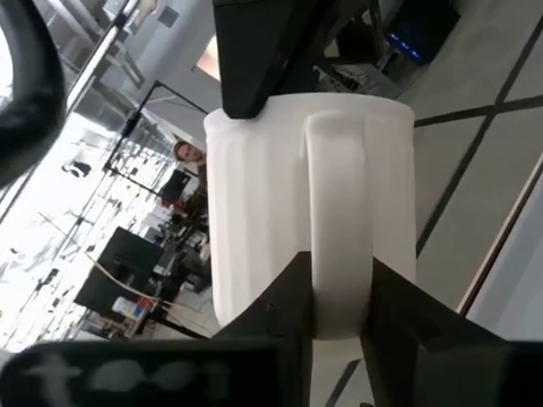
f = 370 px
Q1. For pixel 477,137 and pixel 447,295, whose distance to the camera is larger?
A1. pixel 477,137

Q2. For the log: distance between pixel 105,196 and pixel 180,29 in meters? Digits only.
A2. 1.9

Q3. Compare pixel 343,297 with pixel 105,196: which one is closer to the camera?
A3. pixel 343,297

